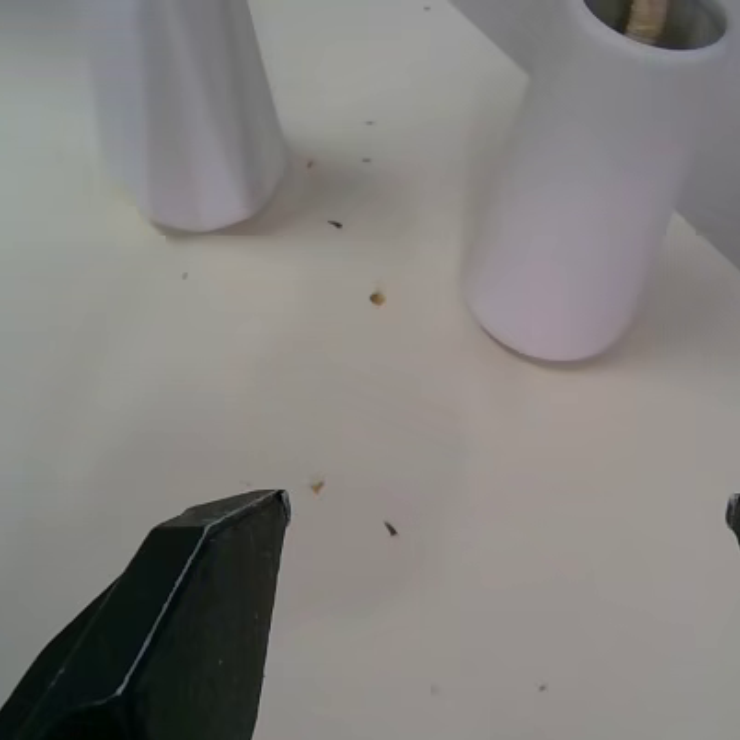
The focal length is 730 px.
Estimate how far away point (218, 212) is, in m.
0.320
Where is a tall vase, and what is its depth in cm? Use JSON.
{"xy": [593, 170], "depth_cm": 24.1}
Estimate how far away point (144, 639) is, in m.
0.062
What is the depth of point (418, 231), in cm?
35.8
